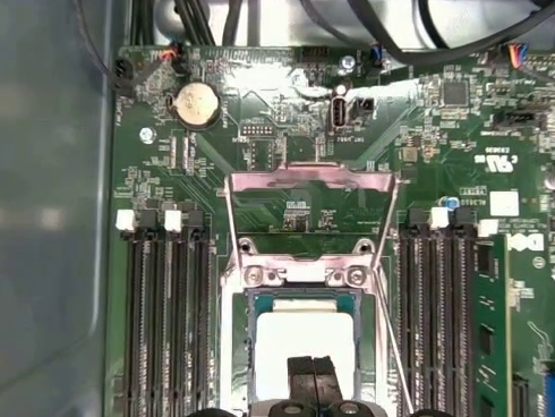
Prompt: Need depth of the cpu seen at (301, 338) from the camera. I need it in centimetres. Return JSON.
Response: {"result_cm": 19.9}

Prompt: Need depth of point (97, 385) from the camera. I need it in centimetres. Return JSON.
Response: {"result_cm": 20.4}

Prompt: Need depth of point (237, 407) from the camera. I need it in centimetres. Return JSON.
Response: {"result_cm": 20.5}

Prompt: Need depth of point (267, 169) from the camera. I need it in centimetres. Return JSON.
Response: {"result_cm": 21.0}

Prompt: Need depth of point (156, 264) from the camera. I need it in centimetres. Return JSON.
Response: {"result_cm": 20.4}

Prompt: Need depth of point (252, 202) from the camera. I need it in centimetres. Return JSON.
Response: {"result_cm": 21.0}

